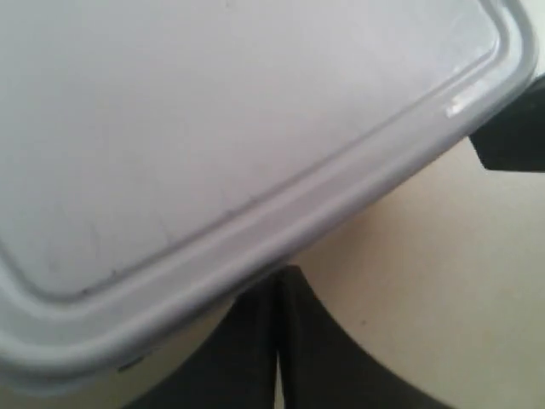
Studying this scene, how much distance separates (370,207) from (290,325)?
3.96 inches

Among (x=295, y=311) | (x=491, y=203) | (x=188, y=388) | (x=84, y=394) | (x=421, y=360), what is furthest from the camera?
(x=491, y=203)

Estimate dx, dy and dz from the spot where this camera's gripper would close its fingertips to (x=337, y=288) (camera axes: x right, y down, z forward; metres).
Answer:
(0.025, 0.009, 0.045)

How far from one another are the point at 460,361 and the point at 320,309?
0.361ft

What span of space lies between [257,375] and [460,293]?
13.7 cm

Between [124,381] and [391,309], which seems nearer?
[124,381]

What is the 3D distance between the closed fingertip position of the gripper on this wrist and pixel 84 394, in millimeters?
73

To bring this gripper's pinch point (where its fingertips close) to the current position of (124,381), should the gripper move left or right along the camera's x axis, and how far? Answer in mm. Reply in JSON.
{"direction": "left", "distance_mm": 50}

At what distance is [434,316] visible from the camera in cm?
17.1

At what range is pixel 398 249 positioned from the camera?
0.175 metres

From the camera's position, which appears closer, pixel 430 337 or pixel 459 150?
pixel 430 337

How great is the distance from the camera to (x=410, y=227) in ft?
0.589

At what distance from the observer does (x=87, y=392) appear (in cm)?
13.7

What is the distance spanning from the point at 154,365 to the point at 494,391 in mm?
133

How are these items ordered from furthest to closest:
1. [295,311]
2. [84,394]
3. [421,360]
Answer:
[421,360] > [84,394] > [295,311]

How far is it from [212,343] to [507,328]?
0.152m

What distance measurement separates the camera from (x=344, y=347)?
76mm

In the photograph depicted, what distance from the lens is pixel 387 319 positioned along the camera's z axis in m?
0.166

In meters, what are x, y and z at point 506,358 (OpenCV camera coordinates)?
(0.096, 0.071, 0.174)

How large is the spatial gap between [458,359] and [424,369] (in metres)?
0.016

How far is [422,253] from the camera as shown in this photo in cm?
17.8

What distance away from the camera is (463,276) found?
179 mm

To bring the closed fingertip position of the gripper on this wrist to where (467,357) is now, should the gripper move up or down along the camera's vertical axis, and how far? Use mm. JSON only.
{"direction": "down", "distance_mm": 37}

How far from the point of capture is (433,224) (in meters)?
0.182

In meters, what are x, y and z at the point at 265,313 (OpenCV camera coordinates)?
(-0.001, 0.027, 0.090)

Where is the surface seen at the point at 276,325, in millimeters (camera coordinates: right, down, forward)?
(1, 33, 100)
